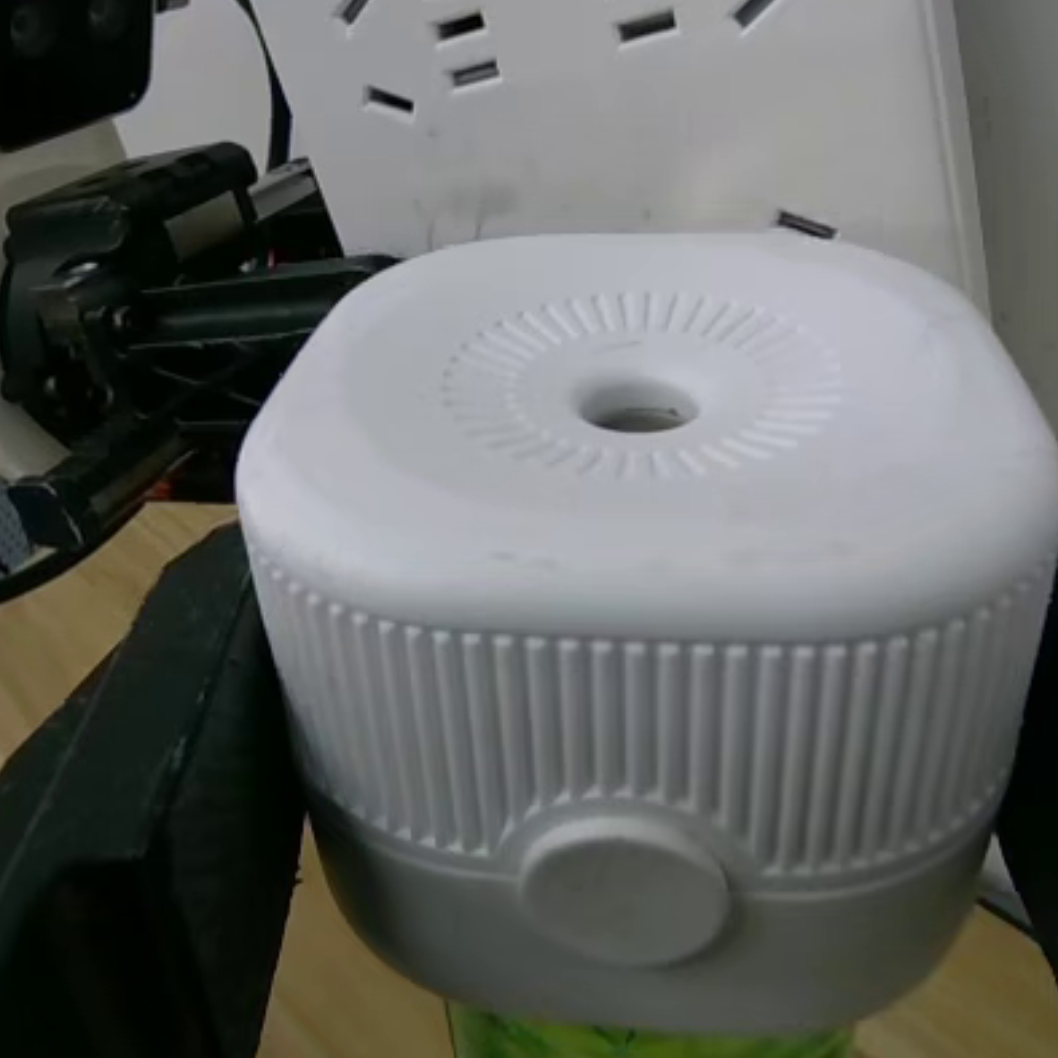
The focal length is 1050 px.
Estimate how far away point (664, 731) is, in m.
0.06
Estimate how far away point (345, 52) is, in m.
0.15
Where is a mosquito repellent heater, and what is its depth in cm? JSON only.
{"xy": [645, 554], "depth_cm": 6.0}
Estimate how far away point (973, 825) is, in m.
0.07
